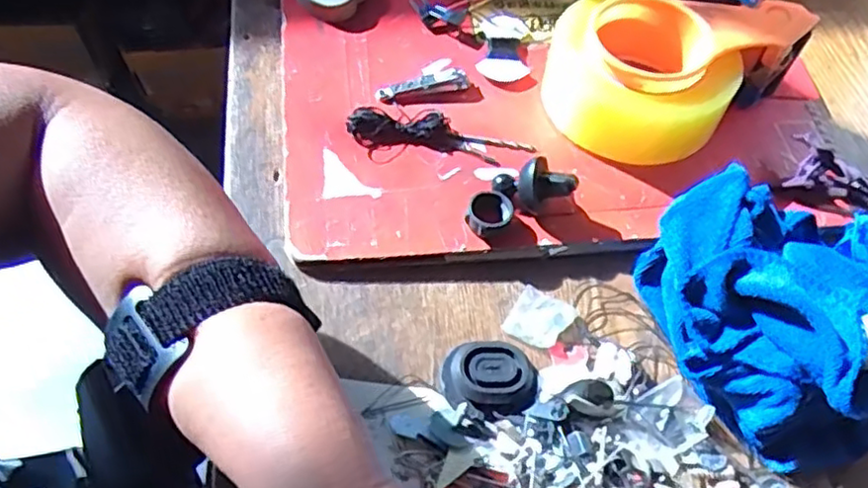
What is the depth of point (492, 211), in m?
0.40
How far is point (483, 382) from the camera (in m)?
0.35
